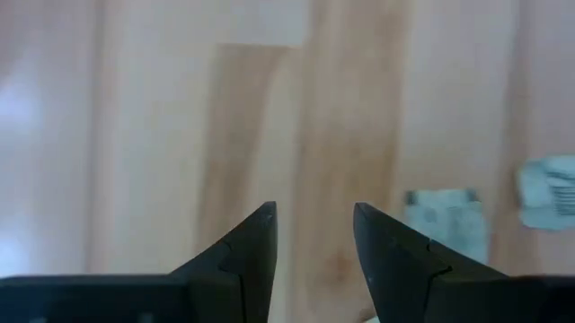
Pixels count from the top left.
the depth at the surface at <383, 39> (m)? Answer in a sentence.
From the viewpoint of this photo, the surface at <383, 39> is 0.126 m away.
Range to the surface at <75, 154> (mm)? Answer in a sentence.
From where the picture was taken, the surface at <75, 154> is about 140 mm away.
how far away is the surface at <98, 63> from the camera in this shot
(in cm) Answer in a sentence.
Relative to the camera, the surface at <98, 63> sits at a depth of 13.7 cm.
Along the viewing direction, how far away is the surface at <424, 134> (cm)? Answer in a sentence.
The surface at <424, 134> is at a depth of 12.6 cm.
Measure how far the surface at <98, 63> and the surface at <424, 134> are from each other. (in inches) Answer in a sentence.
The actual distance between the surface at <98, 63> and the surface at <424, 134> is close to 6.1 in.
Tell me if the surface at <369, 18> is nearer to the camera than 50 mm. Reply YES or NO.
NO
